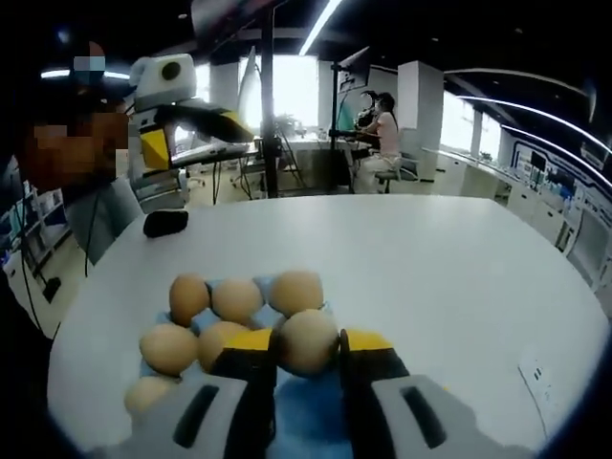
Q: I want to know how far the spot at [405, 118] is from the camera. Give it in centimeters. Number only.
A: 311.4
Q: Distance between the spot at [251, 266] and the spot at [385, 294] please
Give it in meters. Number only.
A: 0.158
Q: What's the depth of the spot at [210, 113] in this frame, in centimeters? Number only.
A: 16.4
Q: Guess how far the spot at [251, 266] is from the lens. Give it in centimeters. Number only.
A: 23.6
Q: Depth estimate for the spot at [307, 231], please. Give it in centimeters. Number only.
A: 30.6
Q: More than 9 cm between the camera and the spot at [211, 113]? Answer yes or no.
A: yes
